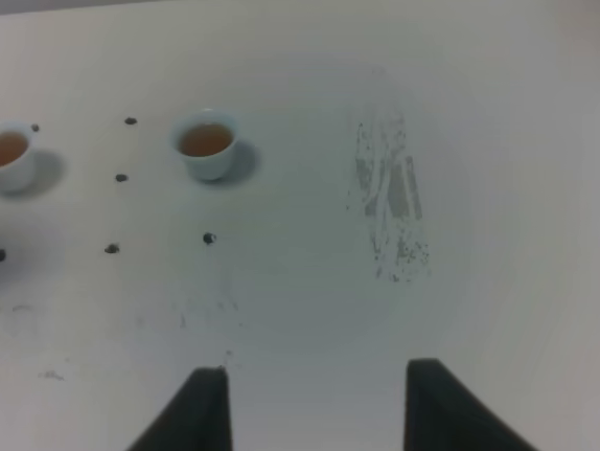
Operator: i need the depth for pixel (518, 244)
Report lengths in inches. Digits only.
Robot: 17.5
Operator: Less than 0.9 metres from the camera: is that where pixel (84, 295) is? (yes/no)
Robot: Yes.
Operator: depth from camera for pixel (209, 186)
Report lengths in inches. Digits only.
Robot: 19.8
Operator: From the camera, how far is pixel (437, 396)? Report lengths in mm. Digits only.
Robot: 100
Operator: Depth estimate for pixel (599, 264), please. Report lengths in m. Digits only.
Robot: 0.427
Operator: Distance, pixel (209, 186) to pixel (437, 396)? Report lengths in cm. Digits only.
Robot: 41.9
